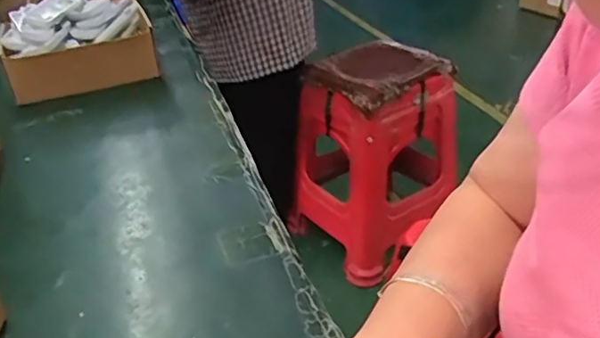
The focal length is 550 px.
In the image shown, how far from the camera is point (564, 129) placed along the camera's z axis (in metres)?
0.258

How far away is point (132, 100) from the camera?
76.5 cm

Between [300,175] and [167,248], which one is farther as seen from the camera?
[300,175]

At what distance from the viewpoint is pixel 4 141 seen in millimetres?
646

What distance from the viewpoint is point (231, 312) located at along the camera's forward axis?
1.302 ft

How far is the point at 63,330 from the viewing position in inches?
15.24

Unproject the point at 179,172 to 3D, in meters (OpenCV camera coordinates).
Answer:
(-0.129, 0.005, 0.581)

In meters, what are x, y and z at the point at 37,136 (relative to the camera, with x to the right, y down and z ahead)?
(-0.324, -0.040, 0.663)

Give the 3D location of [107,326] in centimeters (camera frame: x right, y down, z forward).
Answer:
(-14.5, 11.8, 39.1)

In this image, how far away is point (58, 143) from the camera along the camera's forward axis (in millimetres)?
649

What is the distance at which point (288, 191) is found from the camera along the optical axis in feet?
4.999

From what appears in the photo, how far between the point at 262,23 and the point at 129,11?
0.550m

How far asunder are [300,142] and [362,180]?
0.212 m

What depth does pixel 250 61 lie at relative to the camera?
53.05 inches

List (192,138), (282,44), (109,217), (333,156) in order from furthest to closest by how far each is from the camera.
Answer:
1. (333,156)
2. (282,44)
3. (192,138)
4. (109,217)

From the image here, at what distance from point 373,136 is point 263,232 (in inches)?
34.31

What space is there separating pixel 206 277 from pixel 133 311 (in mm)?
64

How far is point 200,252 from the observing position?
459 mm

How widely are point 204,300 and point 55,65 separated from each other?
1.569 feet

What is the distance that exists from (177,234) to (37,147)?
10.60 inches

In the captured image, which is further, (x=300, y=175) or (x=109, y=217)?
(x=300, y=175)

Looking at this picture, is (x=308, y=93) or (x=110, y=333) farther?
(x=308, y=93)

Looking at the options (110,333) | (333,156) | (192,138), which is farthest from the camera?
(333,156)
